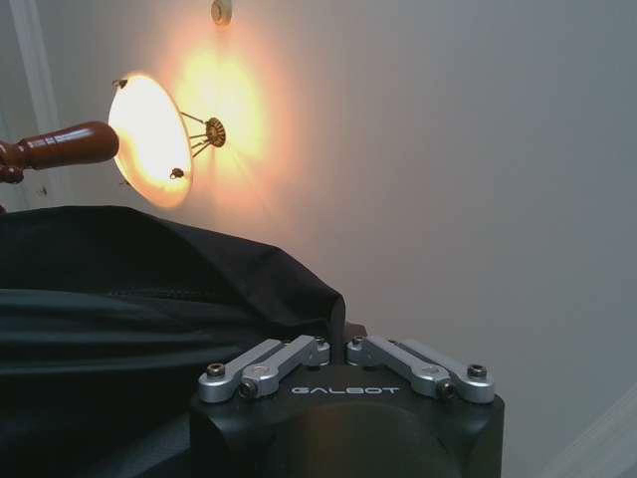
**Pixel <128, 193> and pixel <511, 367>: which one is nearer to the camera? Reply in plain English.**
In the depth comparison of pixel <128, 193> and pixel <511, 367>, the closer one is pixel <511, 367>.

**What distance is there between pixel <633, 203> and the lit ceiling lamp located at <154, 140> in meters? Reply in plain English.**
Taking depth into account, pixel <633, 203> and the lit ceiling lamp located at <154, 140> are 1.61 m apart.

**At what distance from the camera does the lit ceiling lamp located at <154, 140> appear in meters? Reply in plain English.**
Seen from the camera, the lit ceiling lamp located at <154, 140> lies at a depth of 1.57 m.

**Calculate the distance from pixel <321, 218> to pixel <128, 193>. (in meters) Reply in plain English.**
A string stretched from pixel <321, 218> to pixel <128, 193> would measure 1.75 m.

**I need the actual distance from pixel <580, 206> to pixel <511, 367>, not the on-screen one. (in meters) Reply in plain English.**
The distance of pixel <580, 206> from pixel <511, 367> is about 0.63 m.

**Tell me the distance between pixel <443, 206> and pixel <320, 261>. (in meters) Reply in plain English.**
In the real scene, pixel <443, 206> and pixel <320, 261> are separated by 0.65 m, point to point.

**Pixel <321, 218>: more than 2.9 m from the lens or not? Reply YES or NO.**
NO

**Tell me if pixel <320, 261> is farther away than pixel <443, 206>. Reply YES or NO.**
YES

